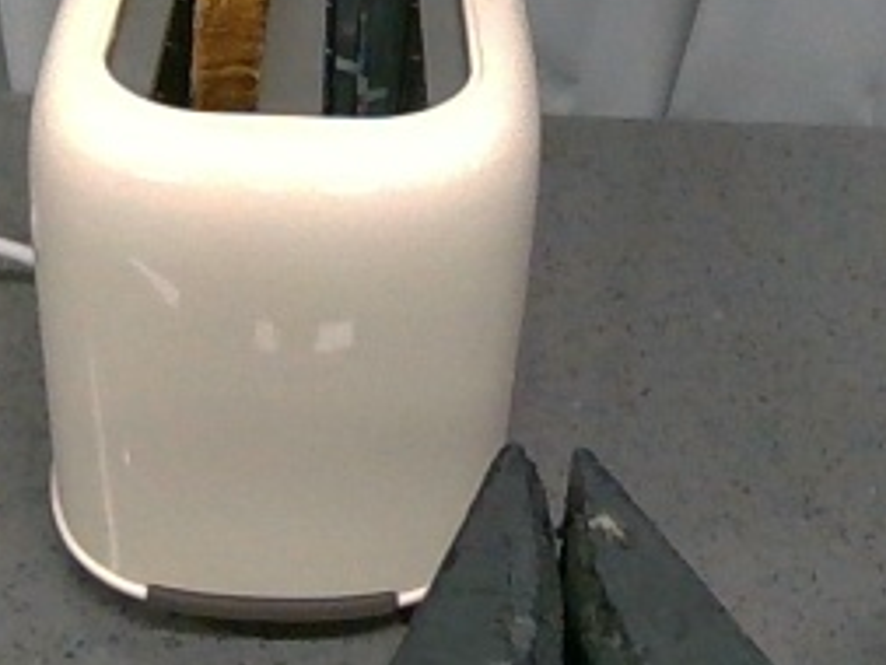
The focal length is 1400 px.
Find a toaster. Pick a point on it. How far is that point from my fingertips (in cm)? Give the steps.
Where the fingertips would meet: at (539, 498), depth ≈ 10.2 cm
Toaster: at (292, 295), depth ≈ 32.9 cm
Forward = object depth - fingertip depth = 32.9 - 10.2 = 22.7 cm
Right of the fingertips ≈ -3.5 cm
Down from the fingertips ≈ -0.6 cm
Total distance = √(forward² + right² + down²) = √(22.7² + (-3.5)² + (-0.6)²) = 23.0 cm
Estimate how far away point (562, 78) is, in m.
0.651
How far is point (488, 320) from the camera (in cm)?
35.1
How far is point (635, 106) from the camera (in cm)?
66.0
